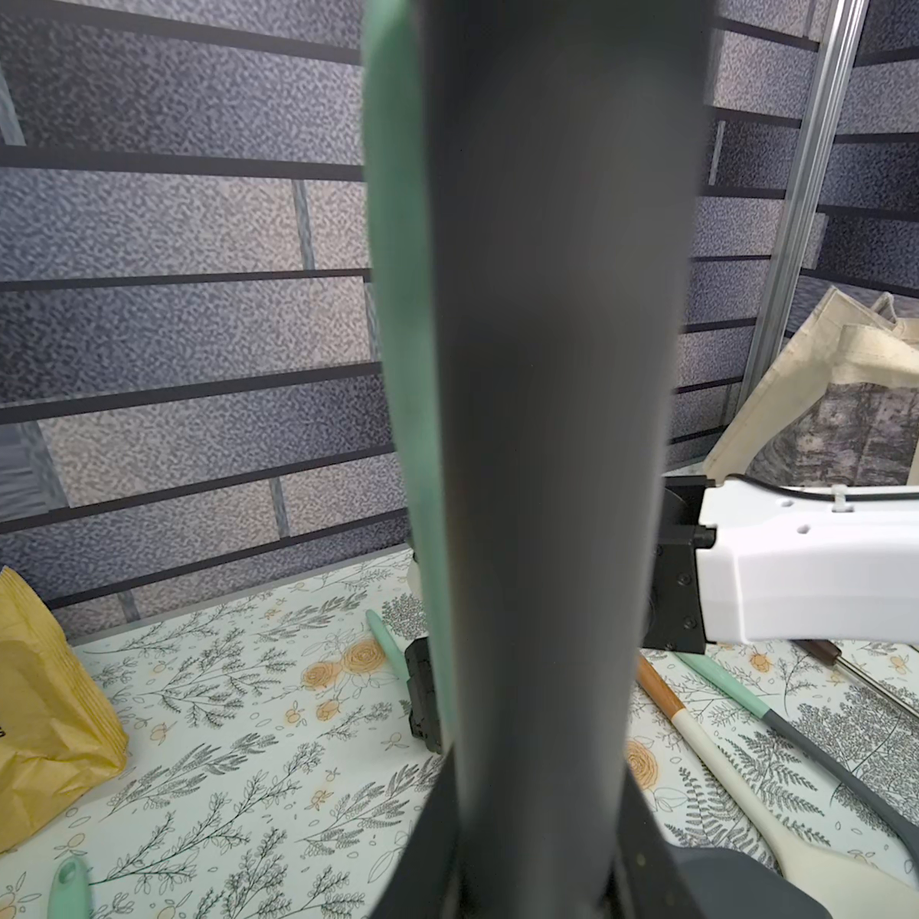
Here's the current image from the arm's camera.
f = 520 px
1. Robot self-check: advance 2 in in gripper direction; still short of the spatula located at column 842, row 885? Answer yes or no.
yes
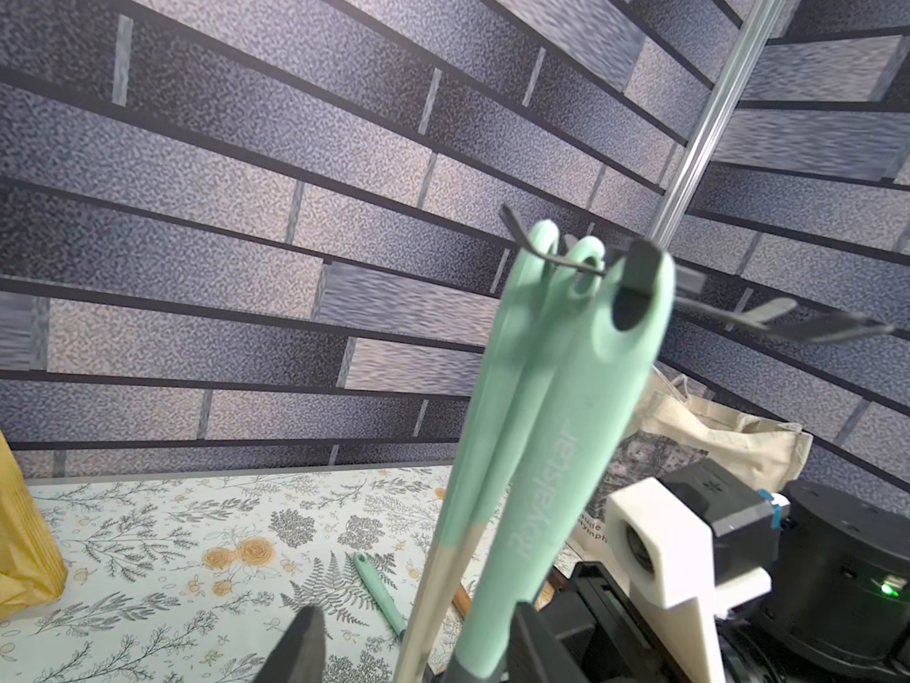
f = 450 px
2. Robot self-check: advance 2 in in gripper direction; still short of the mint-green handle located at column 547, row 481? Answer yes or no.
no
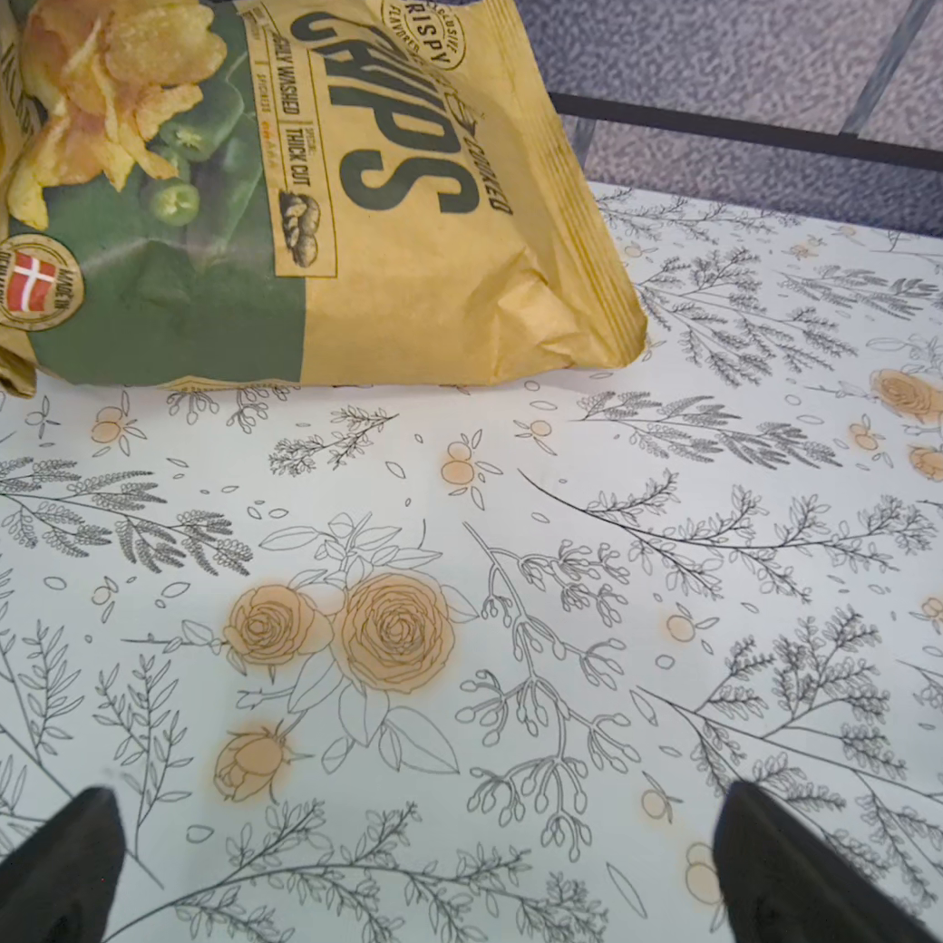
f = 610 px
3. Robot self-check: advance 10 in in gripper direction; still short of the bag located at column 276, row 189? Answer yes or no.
no
